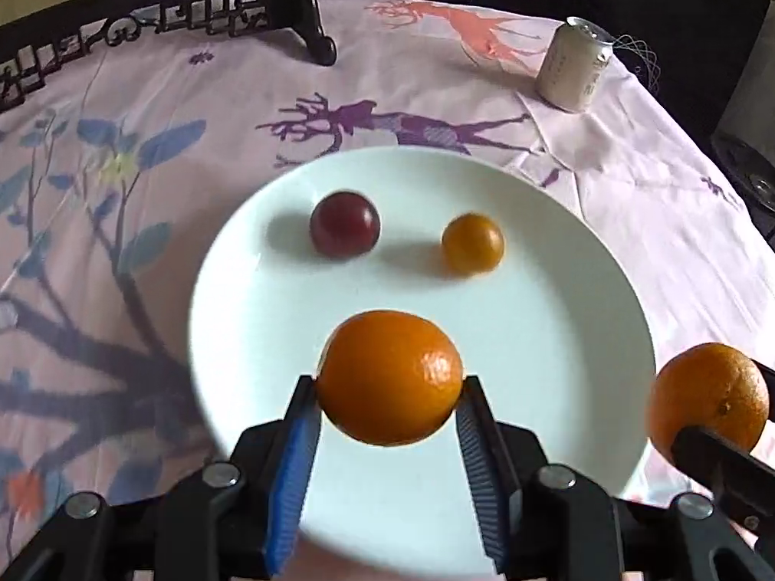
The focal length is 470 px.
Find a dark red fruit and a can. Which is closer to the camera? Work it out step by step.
Dark red fruit: at (343, 224), depth ~ 25.7 cm
Can: at (574, 65), depth ~ 41.0 cm
Depths: 25.7 < 41.0
Closer: dark red fruit
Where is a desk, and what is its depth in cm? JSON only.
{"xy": [2, 241], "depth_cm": 25.0}
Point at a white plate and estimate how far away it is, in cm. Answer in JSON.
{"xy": [578, 318], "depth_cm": 27.8}
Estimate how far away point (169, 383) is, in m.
0.220
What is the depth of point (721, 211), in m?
0.384
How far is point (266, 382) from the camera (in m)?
0.220
